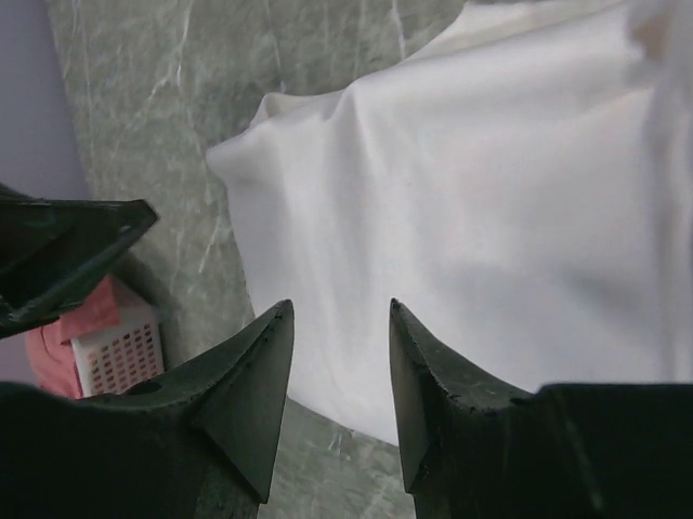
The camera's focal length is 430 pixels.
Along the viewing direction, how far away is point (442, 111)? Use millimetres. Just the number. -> 176
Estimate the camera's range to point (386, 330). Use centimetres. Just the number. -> 22.8
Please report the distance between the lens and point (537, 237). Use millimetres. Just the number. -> 172
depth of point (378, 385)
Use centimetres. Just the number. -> 23.5
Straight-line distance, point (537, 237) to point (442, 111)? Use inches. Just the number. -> 2.5
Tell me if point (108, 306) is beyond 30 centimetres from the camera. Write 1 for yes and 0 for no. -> 1
